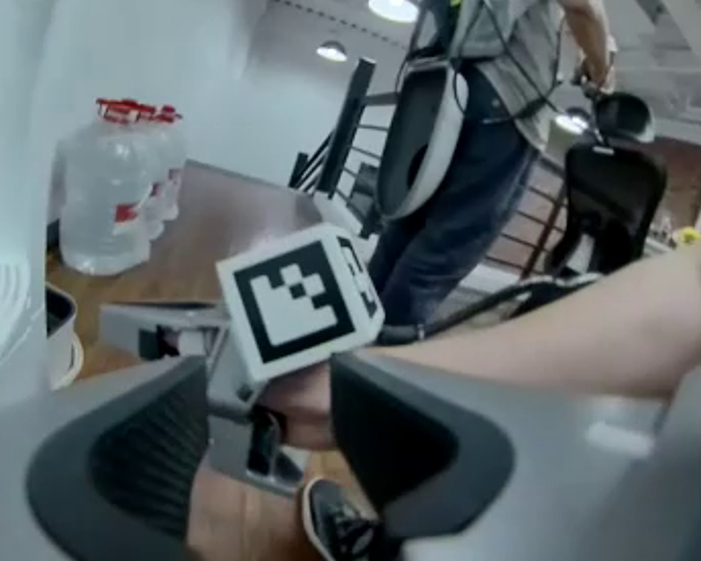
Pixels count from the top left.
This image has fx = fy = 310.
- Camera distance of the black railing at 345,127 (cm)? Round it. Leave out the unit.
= 235
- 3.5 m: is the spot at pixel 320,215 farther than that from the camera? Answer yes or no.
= no
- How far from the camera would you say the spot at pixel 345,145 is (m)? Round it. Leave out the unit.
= 2.36
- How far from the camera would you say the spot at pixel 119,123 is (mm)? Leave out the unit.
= 588
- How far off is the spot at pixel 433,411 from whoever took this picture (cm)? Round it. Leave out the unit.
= 8
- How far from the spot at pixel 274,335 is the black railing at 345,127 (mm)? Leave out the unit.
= 2531
